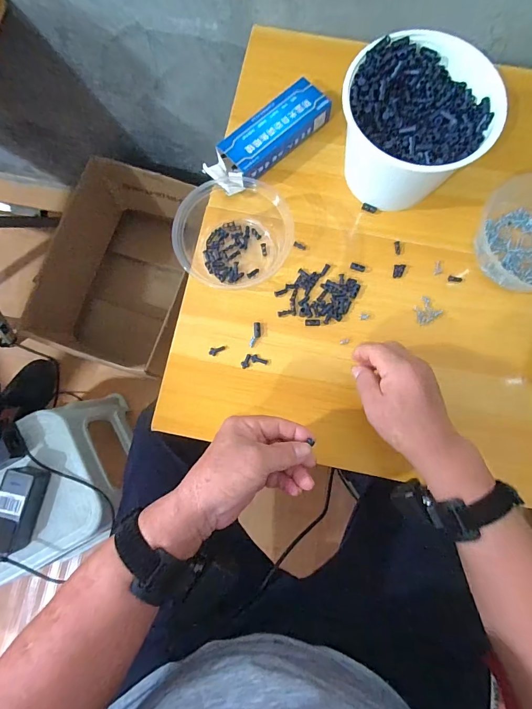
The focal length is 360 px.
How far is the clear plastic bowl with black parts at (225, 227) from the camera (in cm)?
44.2
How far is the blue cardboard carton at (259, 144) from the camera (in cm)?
47.8
